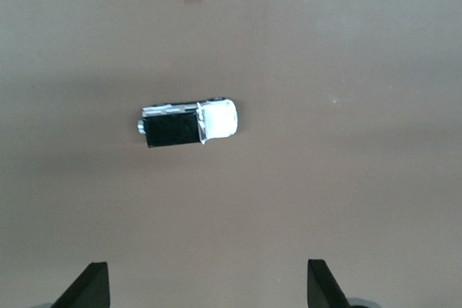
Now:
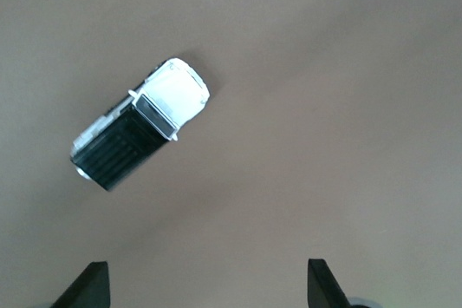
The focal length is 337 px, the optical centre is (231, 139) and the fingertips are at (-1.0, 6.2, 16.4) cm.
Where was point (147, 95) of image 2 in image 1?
[205, 111]
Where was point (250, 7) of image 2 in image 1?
[287, 100]
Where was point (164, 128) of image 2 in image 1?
[202, 134]
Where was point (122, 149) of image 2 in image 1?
[173, 130]
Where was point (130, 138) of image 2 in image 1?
[182, 127]
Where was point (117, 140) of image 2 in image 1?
[174, 124]
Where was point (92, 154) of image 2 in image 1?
[154, 122]
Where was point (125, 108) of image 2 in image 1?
[189, 109]
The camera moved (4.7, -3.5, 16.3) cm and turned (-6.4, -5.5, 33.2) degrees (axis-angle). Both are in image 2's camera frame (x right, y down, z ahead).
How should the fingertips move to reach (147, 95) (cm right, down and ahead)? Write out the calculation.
Match in image 1: (205, 111)
Lens distortion: small
With the camera's turn undone = (205, 111) rotated by (6.4, 5.5, -33.2) degrees = (214, 85)
Disparity in x = 214 - 147 = 67 px
Pixels from centre = 214 - 231 = -17 px
Depth = (focal length * move right - pixels from centre * move ahead) / disparity = (337 * 4.7 - (-17) * 16.3) / 67 = (1583.9 - (-277.1)) / 67 = 1861 / 67 = 27.8 cm
Right of the camera = (x - centre x) * depth / focal length = (147 - 231) * 27.8 / 337 = -6.9 cm
Down from the camera = (y - centre y) * depth / focal length = (95 - 139) * 27.8 / 337 = -3.6 cm
From the fingertips = (right, down, depth) - fingertips = (-6.9, -3.6, 27.8) - (-1.0, 6.2, 16.4) = (-5.9, -9.8, 11.4) cm
Between the fingers? no
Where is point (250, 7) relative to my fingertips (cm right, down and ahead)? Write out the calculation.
Match in image 1: (287, 100)
Lens distortion: small
With the camera's turn undone = (287, 100) rotated by (6.4, 5.5, -33.2) degrees = (278, 27)
Disparity in x = 278 - 250 = 28 px
Pixels from centre = 278 - 231 = 47 px
Depth = (focal length * move right - pixels from centre * move ahead) / disparity = (337 * 4.7 - 47 * 16.3) / 28 = (1583.9 - 766.1) / 28 = 817.8 / 28 = 29.2 cm
Right of the camera = (x - centre x) * depth / focal length = (250 - 231) * 29.2 / 337 = 1.6 cm
Down from the camera = (y - centre y) * depth / focal length = (7 - 139) * 29.2 / 337 = -11.4 cm
From the fingertips = (right, down, depth) - fingertips = (1.6, -11.4, 29.2) - (-1.0, 6.2, 16.4) = (2.6, -17.6, 12.8) cm
Between the fingers? no
